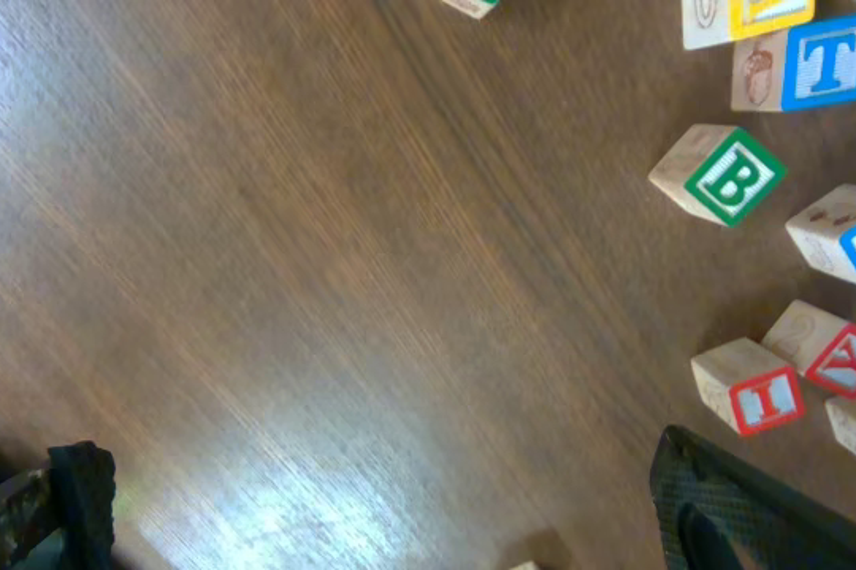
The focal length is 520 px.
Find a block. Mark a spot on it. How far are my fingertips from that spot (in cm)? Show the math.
Where the fingertips would meet: pixel (362, 468), depth ~ 9.5 cm
Block: pixel (717, 173), depth ~ 21.0 cm
Ahead = object depth - fingertip depth = 21.0 - 9.5 = 11.5 cm
Right of the fingertips ~ 14.5 cm
Down from the fingertips ~ -8.0 cm
Distance = sqrt(ahead**2 + right**2 + down**2) = sqrt(11.5**2 + 14.5**2 + (-8.0)**2) = 20.2 cm
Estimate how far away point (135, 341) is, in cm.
27.6
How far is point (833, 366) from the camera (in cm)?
23.5
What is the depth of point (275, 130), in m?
0.24
